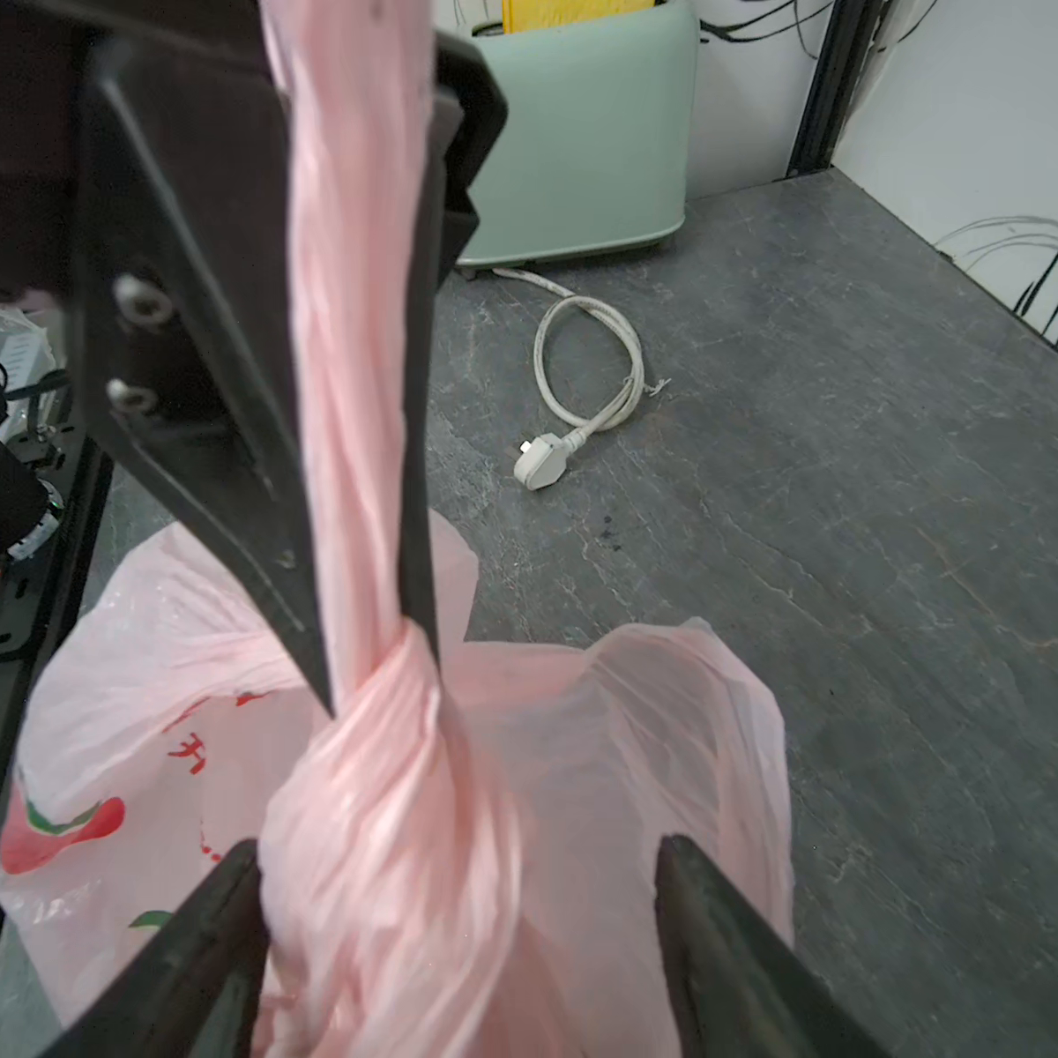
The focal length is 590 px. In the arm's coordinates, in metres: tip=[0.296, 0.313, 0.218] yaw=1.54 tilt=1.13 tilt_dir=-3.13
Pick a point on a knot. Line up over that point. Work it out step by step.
Knot: pixel (394, 698)
Going straight down, the gripper lands at: (468, 864)
Offset right in the picture ~ -0.006 m
Offset up in the picture ~ 0.010 m
Picture right, in the arm's axes = (cos(yaw), sin(yaw)) = (cos(1.54), sin(1.54)) = (0.031, 1.000)
Picture up, in the arm's axes = (-sin(yaw), cos(yaw)) = (-1.000, 0.031)
Move = offset right * picture right + offset up * picture up = -0.006 * (0.031, 1.000) + 0.010 * (-1.000, 0.031) = (-0.010, -0.006) m
Goal = tip + move = (0.296, 0.313) + (-0.010, -0.006) = (0.286, 0.307) m
Distance to move = sqrt((-0.010)**2 + (-0.006)**2) = 0.012 m
Lined up before moving (within 0.02 m)? 0.012 < 0.02, so yes
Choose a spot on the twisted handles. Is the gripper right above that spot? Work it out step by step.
Twisted handles: pixel (347, 368)
Going straight down, the gripper lands at: (468, 864)
Offset right in the picture ~ -0.009 m
Offset up in the picture ~ 0.037 m
Picture right, in the arm's axes = (cos(yaw), sin(yaw)) = (cos(1.54), sin(1.54)) = (0.031, 1.000)
Picture up, in the arm's axes = (-sin(yaw), cos(yaw)) = (-1.000, 0.031)
Move = offset right * picture right + offset up * picture up = -0.009 * (0.031, 1.000) + 0.037 * (-1.000, 0.031) = (-0.037, -0.008) m
Goal = tip + move = (0.296, 0.313) + (-0.037, -0.008) = (0.259, 0.305) m
Distance to move = sqrt((-0.037)**2 + (-0.008)**2) = 0.038 m
Lined up (within 0.02 m)? 0.038 >= 0.02, so no
